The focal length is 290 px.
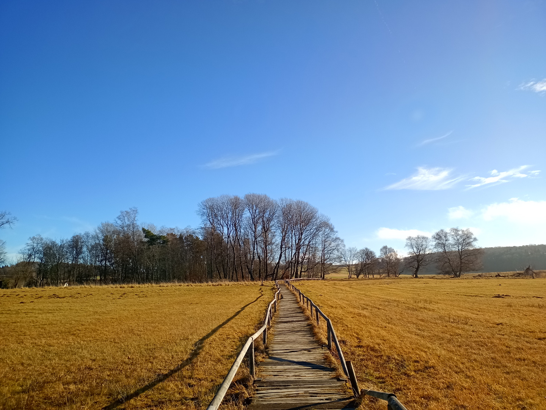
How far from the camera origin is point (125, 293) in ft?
116

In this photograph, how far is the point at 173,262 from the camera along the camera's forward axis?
6931 centimetres

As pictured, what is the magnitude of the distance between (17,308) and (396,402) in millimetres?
30117

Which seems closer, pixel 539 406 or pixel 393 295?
pixel 539 406

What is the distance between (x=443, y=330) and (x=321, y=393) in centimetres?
1205

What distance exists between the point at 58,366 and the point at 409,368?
11817 millimetres

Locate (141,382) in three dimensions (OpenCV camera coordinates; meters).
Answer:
(-3.82, 5.14, 8.52)

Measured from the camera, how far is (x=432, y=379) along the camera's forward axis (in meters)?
8.63

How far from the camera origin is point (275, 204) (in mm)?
67875

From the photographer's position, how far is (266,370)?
8438mm

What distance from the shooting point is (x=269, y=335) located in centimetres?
1302

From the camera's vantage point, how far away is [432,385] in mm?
8250

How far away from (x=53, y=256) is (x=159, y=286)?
4078 centimetres

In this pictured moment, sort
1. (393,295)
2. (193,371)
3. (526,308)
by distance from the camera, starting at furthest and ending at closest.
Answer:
(393,295)
(526,308)
(193,371)

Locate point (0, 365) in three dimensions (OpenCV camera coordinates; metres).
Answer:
(-9.56, 5.64, 10.30)

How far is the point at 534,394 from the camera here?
783cm

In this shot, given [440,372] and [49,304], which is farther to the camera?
[49,304]

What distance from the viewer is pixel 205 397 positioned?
7.29m

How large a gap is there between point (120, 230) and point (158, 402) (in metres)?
66.9

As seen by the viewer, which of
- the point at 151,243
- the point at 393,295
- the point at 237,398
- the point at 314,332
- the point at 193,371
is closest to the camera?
the point at 237,398

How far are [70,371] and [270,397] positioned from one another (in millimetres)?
7355

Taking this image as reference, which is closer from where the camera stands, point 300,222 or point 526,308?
point 526,308

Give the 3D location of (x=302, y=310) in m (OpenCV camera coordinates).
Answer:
(2.01, 7.19, 20.06)
